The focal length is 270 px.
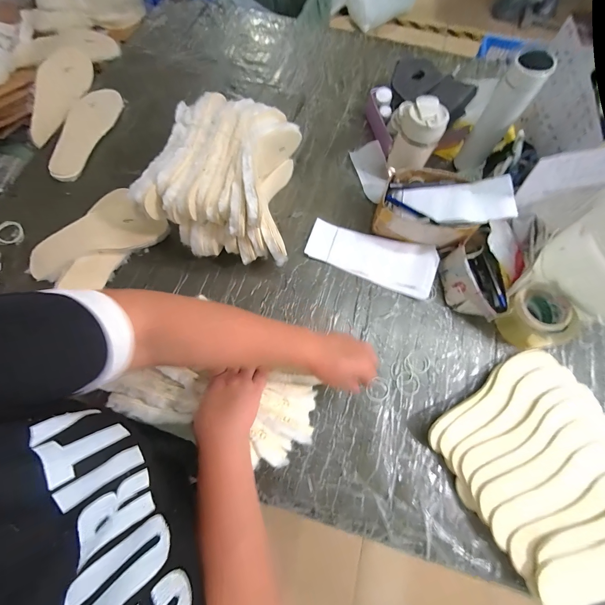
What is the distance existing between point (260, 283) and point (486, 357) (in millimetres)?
456

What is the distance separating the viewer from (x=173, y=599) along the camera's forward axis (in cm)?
19.6

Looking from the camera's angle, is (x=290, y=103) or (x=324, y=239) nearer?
(x=324, y=239)

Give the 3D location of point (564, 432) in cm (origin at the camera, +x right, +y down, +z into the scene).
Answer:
(42.4, 21.1, 45.7)

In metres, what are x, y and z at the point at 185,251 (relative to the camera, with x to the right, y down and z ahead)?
(-0.255, -0.112, 0.588)

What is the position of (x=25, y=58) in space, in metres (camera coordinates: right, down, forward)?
(-0.693, -0.608, 0.660)

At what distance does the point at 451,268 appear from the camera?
55.3 centimetres

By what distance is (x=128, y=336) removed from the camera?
259mm

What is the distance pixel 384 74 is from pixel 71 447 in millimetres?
1024

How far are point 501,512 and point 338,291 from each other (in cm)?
43.2

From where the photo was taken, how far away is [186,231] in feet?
1.61

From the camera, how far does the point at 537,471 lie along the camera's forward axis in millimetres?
436

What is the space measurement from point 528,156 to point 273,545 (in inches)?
52.72

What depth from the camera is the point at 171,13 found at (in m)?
0.80

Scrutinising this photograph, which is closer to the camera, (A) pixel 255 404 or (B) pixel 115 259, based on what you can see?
(A) pixel 255 404

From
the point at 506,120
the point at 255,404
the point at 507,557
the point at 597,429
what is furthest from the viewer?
the point at 506,120

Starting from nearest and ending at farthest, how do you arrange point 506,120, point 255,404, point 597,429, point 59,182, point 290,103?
point 255,404 < point 597,429 < point 506,120 < point 59,182 < point 290,103

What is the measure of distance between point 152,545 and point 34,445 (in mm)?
112

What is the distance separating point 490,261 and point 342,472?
1.556ft

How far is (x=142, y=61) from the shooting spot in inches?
30.60

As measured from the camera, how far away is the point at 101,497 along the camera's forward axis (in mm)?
192

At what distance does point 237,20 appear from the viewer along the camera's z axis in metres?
0.82
